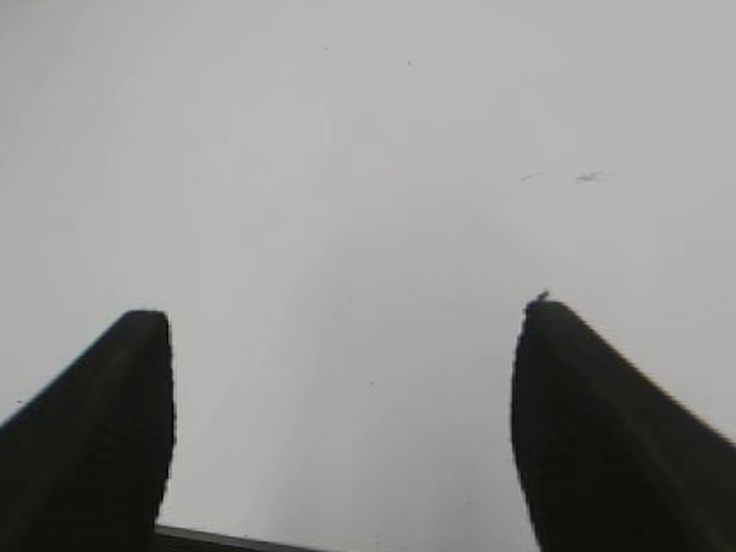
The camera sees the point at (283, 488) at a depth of 21 centimeters.
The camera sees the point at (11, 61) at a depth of 26 centimeters.
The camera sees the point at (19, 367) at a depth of 22 centimeters.
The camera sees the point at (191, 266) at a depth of 23 centimeters.
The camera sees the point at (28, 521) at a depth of 7 centimeters.
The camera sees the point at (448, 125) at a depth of 26 centimeters.
